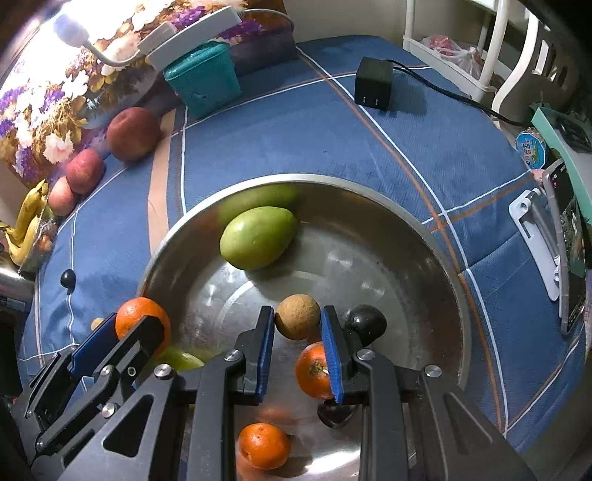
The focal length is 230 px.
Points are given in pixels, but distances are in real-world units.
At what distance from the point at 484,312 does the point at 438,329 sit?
0.185ft

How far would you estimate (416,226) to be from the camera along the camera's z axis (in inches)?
4.89

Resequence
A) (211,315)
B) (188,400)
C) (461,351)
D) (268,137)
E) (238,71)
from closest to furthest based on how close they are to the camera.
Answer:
(188,400) < (461,351) < (211,315) < (268,137) < (238,71)

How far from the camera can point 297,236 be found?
0.547 feet

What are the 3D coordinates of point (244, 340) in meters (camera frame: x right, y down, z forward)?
(-0.022, 0.038, 0.093)

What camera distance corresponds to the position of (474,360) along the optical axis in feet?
0.387

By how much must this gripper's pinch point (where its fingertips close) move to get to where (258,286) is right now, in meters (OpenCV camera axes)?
(-0.028, -0.013, 0.035)

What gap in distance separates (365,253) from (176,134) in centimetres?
26.6

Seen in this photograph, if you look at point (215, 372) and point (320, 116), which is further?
point (320, 116)

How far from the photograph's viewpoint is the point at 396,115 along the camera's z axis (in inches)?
7.56

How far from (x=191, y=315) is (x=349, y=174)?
0.171 metres

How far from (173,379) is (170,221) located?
16.3 cm

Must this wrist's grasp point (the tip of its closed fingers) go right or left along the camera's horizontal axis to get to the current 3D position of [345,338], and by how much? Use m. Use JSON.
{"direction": "right", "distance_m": 0.021}

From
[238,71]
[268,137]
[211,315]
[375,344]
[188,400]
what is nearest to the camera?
[188,400]

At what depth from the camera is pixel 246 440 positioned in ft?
0.355

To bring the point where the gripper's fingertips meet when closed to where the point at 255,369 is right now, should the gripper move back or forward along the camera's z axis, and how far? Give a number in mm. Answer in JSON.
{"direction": "back", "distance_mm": 55}

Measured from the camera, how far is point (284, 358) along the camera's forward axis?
5.76 inches

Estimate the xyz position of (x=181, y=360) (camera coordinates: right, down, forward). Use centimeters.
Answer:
(-7.8, 7.3, 13.0)

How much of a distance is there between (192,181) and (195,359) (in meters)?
0.160

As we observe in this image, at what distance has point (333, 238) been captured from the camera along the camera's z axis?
0.161 metres

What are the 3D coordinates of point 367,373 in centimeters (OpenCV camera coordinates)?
(2.6, 4.3, 7.1)

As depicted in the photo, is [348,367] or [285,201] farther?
[285,201]

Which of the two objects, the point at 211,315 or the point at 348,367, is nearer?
the point at 348,367

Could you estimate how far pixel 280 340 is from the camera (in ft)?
0.494

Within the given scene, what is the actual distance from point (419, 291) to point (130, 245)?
26.2cm

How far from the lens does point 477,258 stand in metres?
0.140

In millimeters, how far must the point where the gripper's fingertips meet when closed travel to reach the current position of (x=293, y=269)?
43
